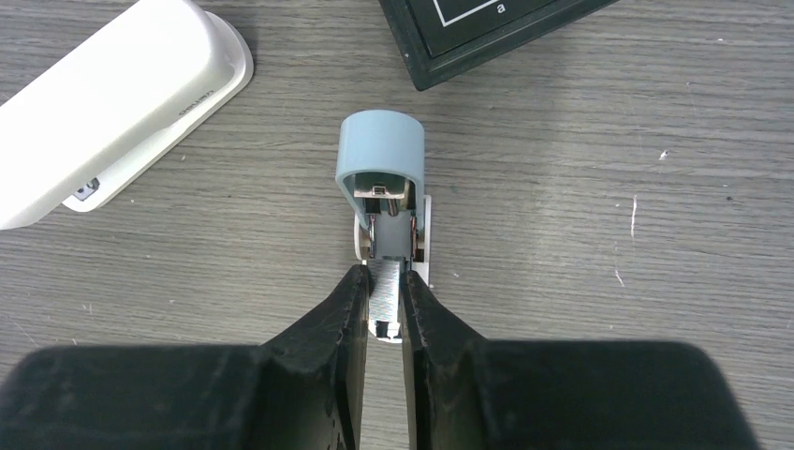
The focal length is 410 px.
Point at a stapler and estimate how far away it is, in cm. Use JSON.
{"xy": [133, 89], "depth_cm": 12.4}
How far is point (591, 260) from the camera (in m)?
0.165
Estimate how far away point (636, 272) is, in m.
0.165
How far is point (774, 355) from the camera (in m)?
0.168
